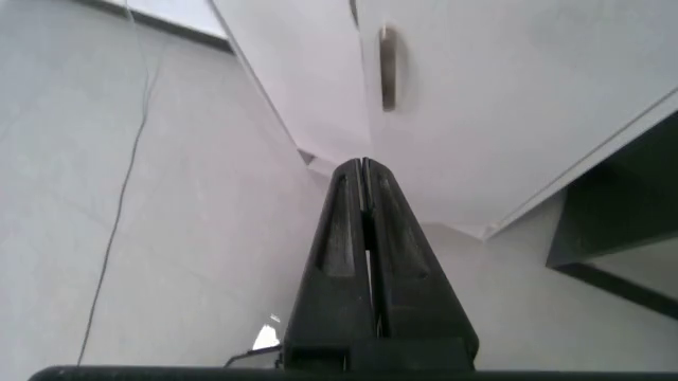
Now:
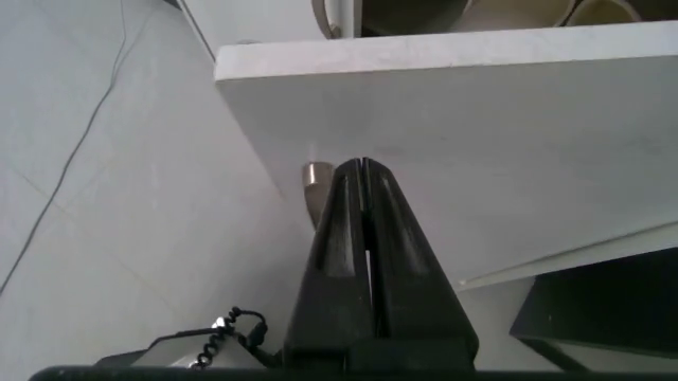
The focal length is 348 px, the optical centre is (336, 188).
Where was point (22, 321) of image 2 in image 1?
[116, 334]
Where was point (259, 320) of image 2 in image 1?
hidden
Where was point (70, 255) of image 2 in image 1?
[142, 272]
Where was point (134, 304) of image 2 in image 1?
[206, 303]
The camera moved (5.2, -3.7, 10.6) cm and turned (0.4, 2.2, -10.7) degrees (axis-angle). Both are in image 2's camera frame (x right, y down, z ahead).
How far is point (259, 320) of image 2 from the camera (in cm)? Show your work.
In image 1: hidden, so can't triangulate
Depth by eye ≈ 90.1 cm
